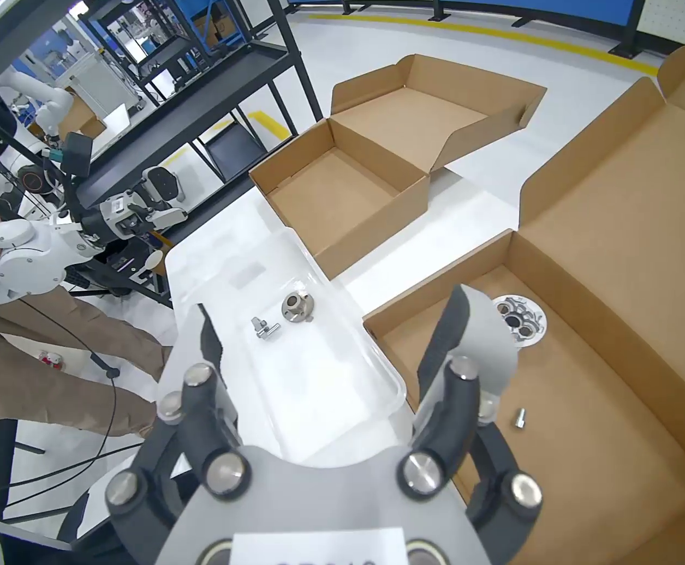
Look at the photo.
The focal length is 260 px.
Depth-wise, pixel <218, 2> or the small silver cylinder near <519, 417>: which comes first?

small silver cylinder near <519, 417>

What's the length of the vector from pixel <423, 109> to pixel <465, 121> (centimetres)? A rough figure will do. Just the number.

10

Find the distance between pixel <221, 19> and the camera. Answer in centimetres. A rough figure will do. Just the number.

270

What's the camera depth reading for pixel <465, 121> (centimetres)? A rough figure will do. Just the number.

48

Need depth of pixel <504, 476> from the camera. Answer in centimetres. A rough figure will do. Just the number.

7

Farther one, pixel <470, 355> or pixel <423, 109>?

pixel <423, 109>

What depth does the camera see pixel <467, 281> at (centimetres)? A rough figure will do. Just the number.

35

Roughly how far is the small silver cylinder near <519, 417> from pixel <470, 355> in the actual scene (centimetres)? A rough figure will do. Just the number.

27

